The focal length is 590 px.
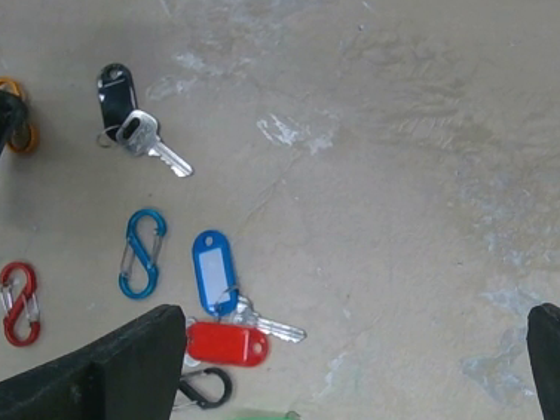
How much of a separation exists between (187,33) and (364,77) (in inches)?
4.41

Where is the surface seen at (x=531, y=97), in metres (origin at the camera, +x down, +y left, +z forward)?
(-0.058, -0.128, 0.288)

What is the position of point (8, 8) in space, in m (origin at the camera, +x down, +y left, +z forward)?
(-0.128, 0.172, 0.408)

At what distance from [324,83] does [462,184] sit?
95mm

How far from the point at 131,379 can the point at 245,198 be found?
0.220 meters

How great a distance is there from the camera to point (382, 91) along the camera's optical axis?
12.43 inches

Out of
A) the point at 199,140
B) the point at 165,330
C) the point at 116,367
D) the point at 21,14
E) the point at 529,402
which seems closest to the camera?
the point at 116,367

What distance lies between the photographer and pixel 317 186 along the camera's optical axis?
32.0 cm

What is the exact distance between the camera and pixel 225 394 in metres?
0.317

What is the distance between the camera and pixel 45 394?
3.62 inches

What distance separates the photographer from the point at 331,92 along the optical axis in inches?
12.80

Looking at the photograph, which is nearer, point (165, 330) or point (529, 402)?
point (165, 330)

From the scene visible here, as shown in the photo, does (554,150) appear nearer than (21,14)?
Yes

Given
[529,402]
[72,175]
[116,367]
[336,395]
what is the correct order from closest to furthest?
[116,367]
[529,402]
[336,395]
[72,175]

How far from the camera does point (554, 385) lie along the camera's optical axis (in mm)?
121

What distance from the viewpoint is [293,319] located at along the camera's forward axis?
1.031ft

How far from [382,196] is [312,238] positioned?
0.144ft

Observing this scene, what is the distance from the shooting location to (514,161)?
0.941 ft

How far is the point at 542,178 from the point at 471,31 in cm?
8.7

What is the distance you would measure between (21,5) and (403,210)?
0.922 ft

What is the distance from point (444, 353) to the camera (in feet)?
0.933

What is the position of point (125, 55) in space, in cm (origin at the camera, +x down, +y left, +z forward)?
(-9.2, 9.1, 37.3)
